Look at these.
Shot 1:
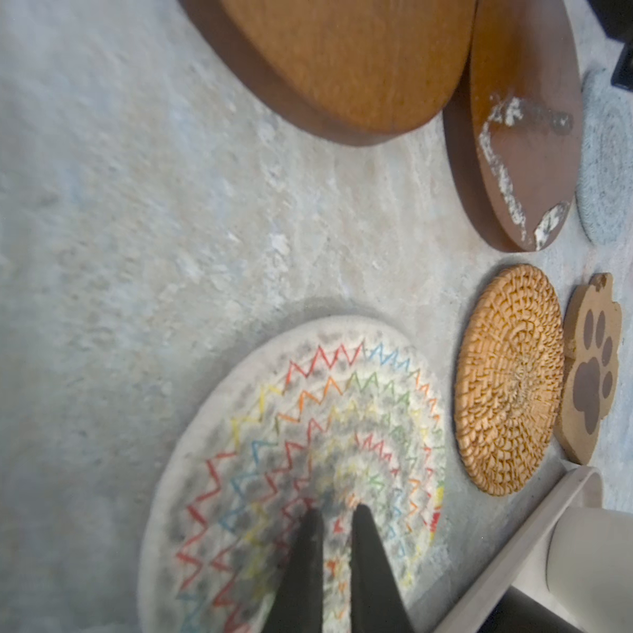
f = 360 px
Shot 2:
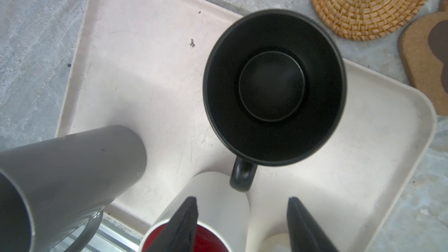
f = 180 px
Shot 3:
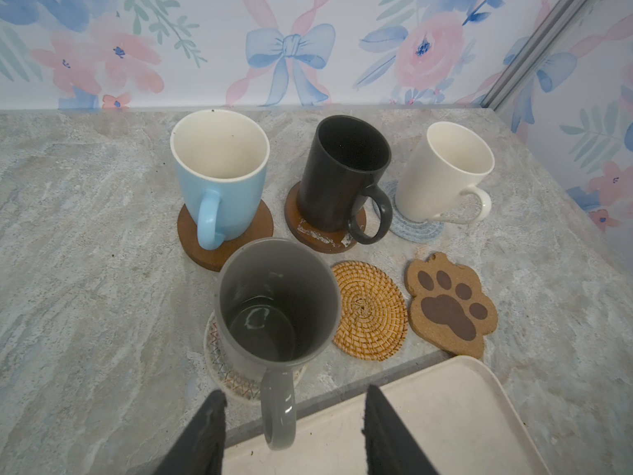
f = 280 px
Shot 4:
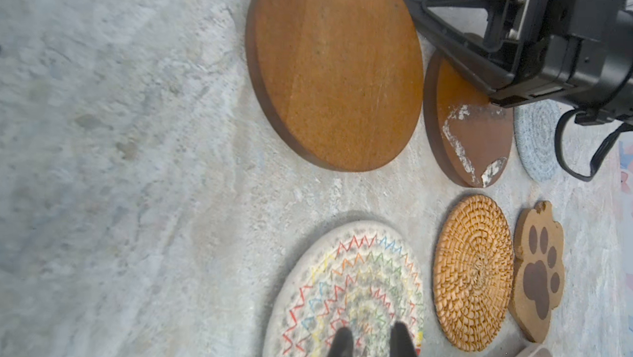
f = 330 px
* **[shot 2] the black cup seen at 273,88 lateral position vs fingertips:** Right 1.4 in.
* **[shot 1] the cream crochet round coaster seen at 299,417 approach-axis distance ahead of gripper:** 0.4 in.
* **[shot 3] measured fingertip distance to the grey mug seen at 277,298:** 6.7 in.
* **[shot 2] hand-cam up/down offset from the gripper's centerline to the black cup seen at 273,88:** Up 0.6 in.
